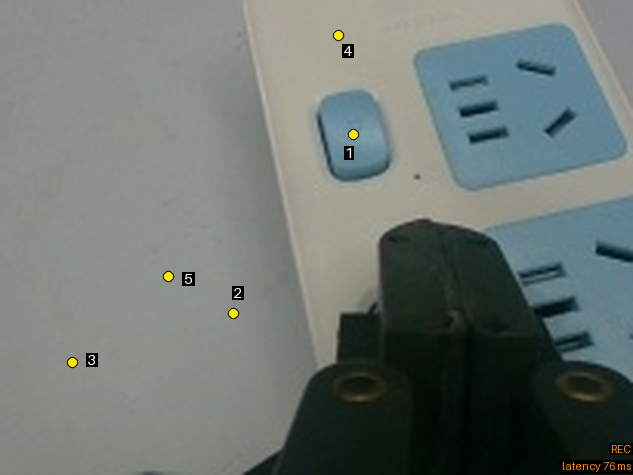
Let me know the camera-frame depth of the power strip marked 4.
approximately 14.0 cm
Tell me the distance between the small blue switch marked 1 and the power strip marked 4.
approximately 2.6 cm
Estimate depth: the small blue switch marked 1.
approximately 12.6 cm
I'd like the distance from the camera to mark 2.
approximately 14.5 cm
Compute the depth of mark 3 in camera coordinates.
approximately 14.4 cm
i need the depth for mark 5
approximately 15.0 cm
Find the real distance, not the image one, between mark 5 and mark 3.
approximately 2.6 cm
